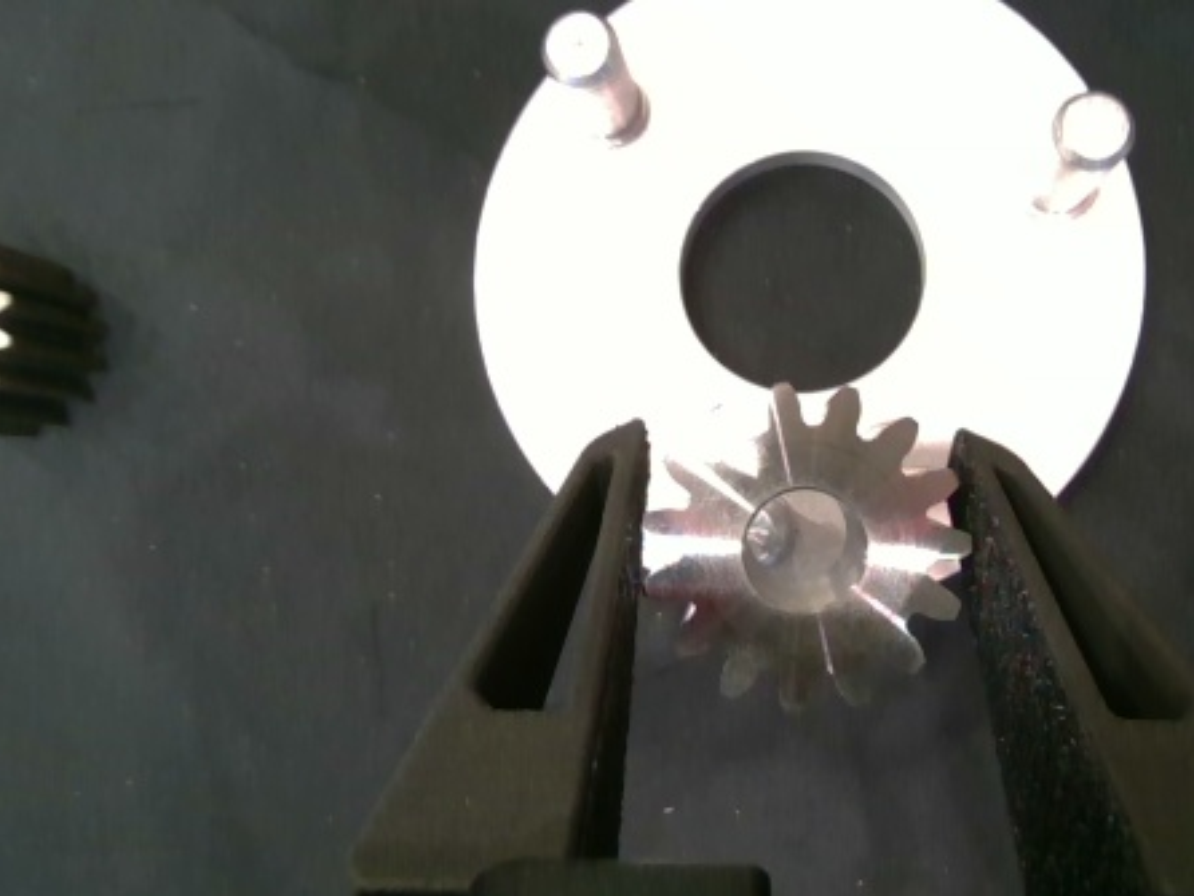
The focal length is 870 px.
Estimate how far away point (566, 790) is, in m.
0.07
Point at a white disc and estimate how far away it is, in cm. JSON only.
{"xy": [906, 92], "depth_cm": 17.8}
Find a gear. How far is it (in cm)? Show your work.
Pixel: (799, 557)
Edges: (679, 638), (934, 470)
Span in the image = √((934 − 679)² + (638 − 470)²) = 305 px
True span ≈ 3.9 cm
Distance = focal length × true span / span in the image = 870 × 3.9 / 305 = 11.1 cm
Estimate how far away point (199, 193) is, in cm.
19.5
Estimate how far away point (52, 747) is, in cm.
19.4
